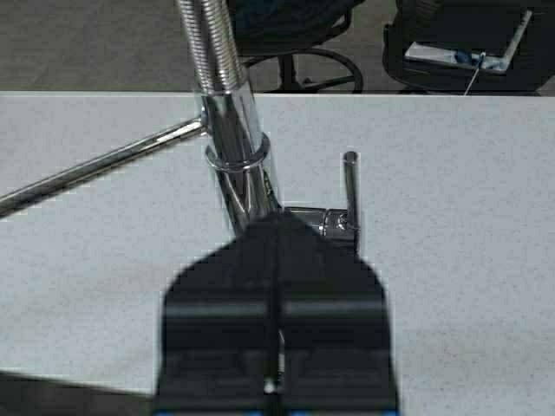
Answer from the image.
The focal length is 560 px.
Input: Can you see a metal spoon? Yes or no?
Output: no
